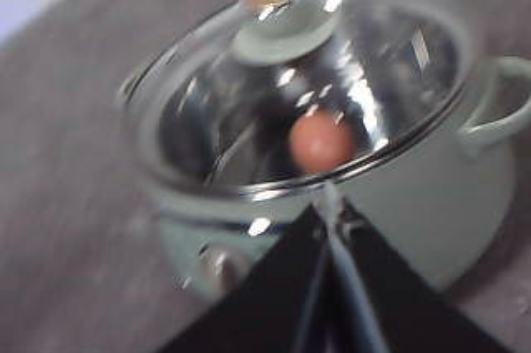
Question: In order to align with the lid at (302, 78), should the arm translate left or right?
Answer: Left

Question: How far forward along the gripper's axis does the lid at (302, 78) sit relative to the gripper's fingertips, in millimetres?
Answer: 407 millimetres

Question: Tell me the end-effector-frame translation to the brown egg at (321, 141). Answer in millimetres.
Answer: Left: 6 millimetres, down: 149 millimetres and forward: 333 millimetres

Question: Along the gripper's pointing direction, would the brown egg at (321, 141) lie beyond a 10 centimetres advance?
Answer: Yes

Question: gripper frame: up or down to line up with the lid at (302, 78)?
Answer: Down

